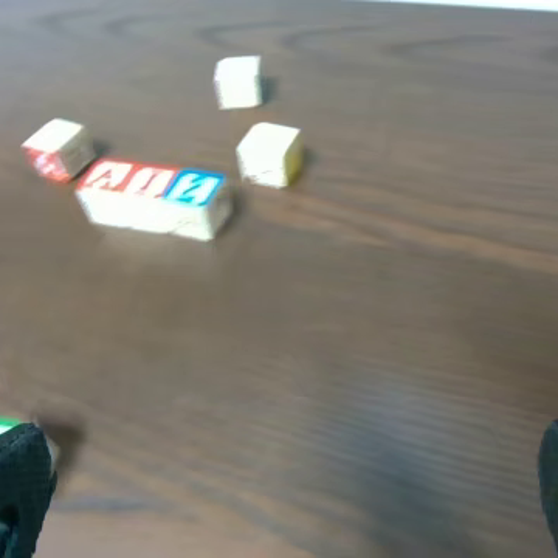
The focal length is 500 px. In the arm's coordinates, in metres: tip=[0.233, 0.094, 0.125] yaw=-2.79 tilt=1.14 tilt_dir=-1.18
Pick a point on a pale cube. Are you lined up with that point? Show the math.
Pale cube: at (268, 149)
Where the gripper would land if lowered straight down: below the image
Gap right in the image ≈ -0.023 m
Gap up in the image ≈ 0.243 m
Image right, in the arm's axes = (cos(yaw), sin(yaw)) = (cos(-2.79), sin(-2.79)) = (-0.939, -0.344)
Image up, in the arm's axes = (-sin(yaw), cos(yaw)) = (0.344, -0.939)
Move = gap right × image right + gap up × image up = -0.023 × (-0.939, -0.344) + 0.243 × (0.344, -0.939) = (0.105, -0.220) m
Goal = tip + move = (0.233, 0.094) + (0.105, -0.220) = (0.338, -0.126) m
Length of the move = √(0.105² + (-0.220)²) = 0.244 m
Lined up (within 0.02 m)? 0.244 ≥ 0.02, so no
